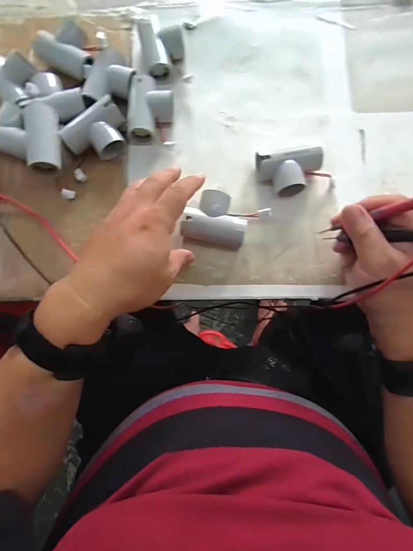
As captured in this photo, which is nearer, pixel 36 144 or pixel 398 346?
pixel 398 346

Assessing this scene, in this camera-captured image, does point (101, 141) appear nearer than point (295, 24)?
Yes

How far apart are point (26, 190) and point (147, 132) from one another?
0.170 m

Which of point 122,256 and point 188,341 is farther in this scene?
point 188,341

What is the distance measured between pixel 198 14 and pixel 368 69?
0.805 feet

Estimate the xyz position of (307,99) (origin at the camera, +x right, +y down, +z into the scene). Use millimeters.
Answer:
(133, -232, 398)

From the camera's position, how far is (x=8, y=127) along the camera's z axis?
1.187 feet

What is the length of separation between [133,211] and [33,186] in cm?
19.1

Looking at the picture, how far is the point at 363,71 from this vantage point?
408 millimetres

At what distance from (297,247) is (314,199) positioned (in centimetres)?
6.5

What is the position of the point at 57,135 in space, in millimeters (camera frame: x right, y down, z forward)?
(-174, -164, 354)

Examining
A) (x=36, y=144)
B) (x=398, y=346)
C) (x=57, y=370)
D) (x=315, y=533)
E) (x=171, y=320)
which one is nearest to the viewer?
(x=315, y=533)

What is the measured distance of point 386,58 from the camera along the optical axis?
0.410 m

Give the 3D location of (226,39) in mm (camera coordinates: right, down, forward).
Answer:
(27, -321, 411)

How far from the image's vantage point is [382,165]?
0.381m

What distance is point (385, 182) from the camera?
1.225 feet

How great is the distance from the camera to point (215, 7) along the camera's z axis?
42.3 centimetres

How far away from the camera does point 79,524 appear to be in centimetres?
22.2

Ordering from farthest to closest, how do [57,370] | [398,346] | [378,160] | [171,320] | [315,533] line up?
1. [171,320]
2. [378,160]
3. [398,346]
4. [57,370]
5. [315,533]

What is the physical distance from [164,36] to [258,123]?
0.529ft

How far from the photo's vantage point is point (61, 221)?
36.9cm

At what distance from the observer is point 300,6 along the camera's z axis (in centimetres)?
42.1

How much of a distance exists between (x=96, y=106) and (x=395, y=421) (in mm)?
479
